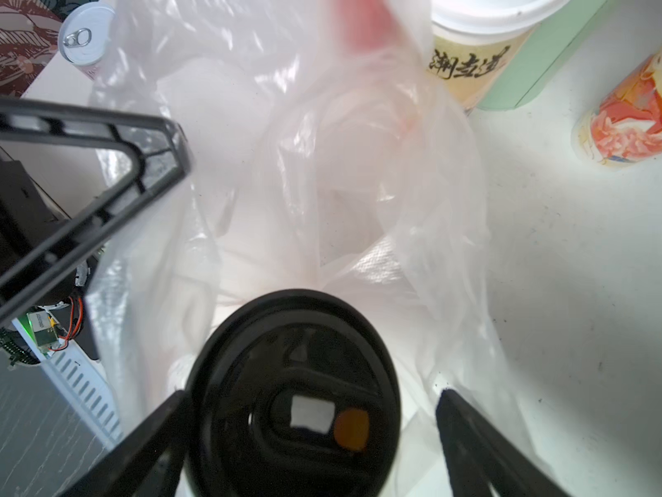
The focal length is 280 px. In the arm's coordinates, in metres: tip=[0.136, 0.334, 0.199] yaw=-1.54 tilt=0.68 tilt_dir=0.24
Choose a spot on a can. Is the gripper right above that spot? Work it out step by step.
Can: pixel (83, 37)
Going straight down, the gripper lands at: (348, 340)
Offset right in the image: about -0.285 m
Offset up in the image: about 0.303 m
Image right, in the arm's axes = (cos(yaw), sin(yaw)) = (cos(-1.54), sin(-1.54)) = (0.031, -1.000)
Image up, in the arm's axes = (-sin(yaw), cos(yaw)) = (1.000, 0.031)
Move = offset right * image right + offset up * image up = -0.285 * (0.031, -1.000) + 0.303 * (1.000, 0.031) = (0.294, 0.294) m
New position = tip + move = (0.136, 0.334) + (0.294, 0.294) = (0.430, 0.628) m
Distance to move = sqrt(0.294^2 + 0.294^2) = 0.416 m
Lined up (within 0.02 m)? 0.416 >= 0.02, so no
